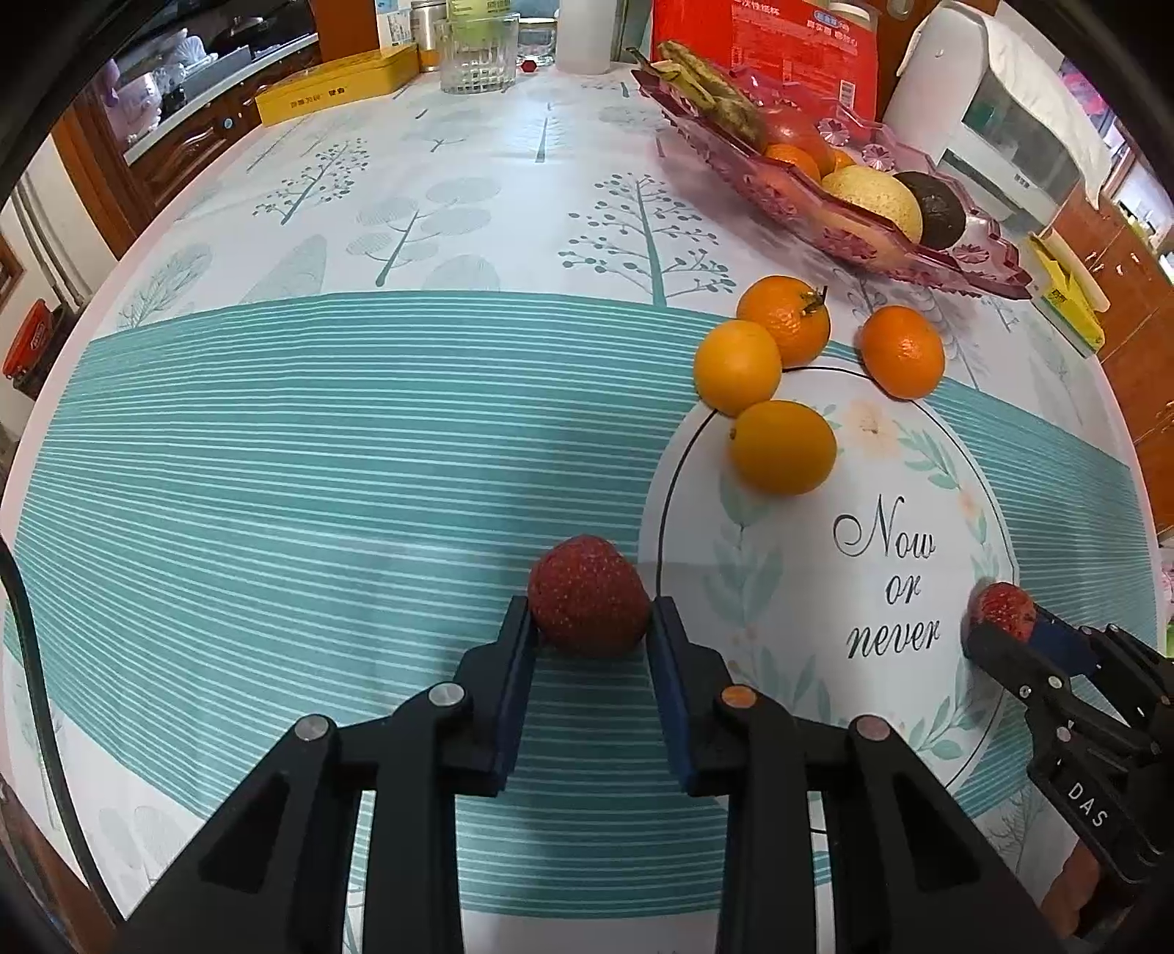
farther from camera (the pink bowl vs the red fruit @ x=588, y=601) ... pink bowl
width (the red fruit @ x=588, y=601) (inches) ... 1.1
